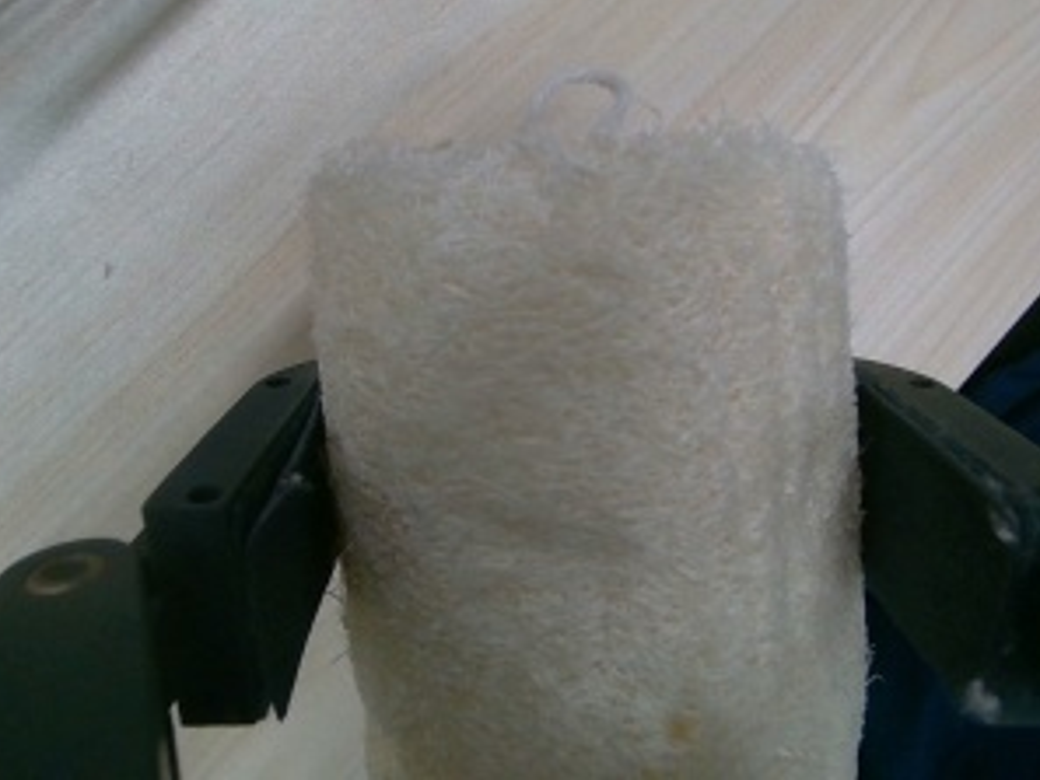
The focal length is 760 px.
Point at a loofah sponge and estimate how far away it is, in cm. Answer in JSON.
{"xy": [583, 466], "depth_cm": 7.3}
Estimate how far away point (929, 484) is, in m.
0.077
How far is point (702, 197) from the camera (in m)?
0.069
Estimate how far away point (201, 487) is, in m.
0.069
